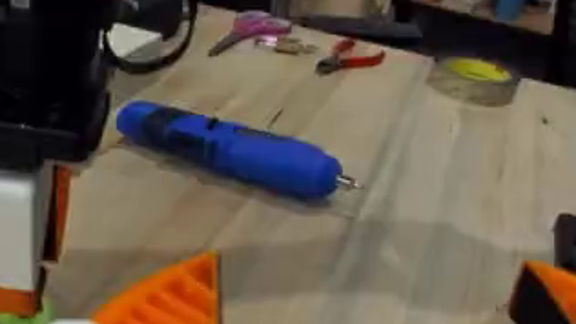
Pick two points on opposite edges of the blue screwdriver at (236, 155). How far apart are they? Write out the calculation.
Physical size: about 4.1 cm
Endpoints: (231, 175), (244, 127)
Size in the image = sqrt((244 - 231)^2 + (175 - 127)^2) = 50 px
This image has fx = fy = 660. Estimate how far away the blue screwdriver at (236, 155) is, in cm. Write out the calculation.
Depth = focal length * physical size / size in the image = 660 * 4.1 / 50 = 54.1 cm
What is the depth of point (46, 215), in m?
0.32
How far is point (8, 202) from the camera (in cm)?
28.6
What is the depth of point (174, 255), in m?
0.47
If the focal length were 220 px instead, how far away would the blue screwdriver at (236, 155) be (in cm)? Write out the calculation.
Depth = focal length * physical size / size in the image = 220 * 4.1 / 50 = 18.0 cm
